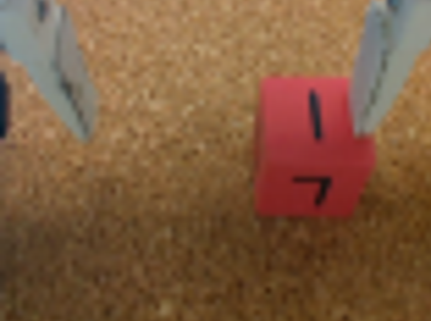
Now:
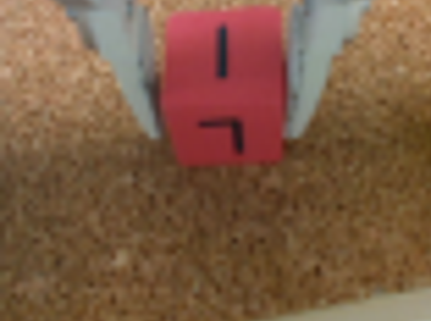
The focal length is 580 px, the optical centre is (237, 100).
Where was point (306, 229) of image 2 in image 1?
[334, 280]
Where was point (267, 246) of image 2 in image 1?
[300, 296]
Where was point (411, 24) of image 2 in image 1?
[417, 91]
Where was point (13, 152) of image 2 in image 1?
[60, 208]
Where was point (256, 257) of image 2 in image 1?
[290, 306]
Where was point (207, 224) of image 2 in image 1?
[243, 275]
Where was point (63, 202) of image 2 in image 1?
[109, 254]
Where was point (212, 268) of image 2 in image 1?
[250, 317]
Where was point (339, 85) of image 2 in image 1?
hidden
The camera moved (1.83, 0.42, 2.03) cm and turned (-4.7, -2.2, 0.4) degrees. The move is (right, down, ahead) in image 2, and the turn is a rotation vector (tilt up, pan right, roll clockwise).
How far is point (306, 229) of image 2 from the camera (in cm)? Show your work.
Same point in image 1: (334, 280)
Lens distortion: small
With the camera's turn undone = (334, 280) rotated by (4.7, 2.2, -0.4) degrees = (356, 229)
Shift in x = 356 - 306 = 50 px
Pixels from centre = 356 - 237 = 119 px
Depth = (focal length × move right - pixels from centre × move ahead) / shift = (580 × 1.83 - 119 × 2.03) / 50 = (1061.4 - 241.57) / 50 = 819.83 / 50 = 16.4 cm
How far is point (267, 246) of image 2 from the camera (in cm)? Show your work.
Same point in image 1: (300, 296)
Lens distortion: small
With the camera's turn undone = (300, 296) rotated by (4.7, 2.2, -0.4) degrees = (322, 245)
Shift in x = 322 - 267 = 55 px
Pixels from centre = 322 - 237 = 85 px
Depth = (focal length × move right - pixels from centre × move ahead) / shift = (580 × 1.83 - 85 × 2.03) / 55 = (1061.4 - 172.55) / 55 = 888.85 / 55 = 16.2 cm
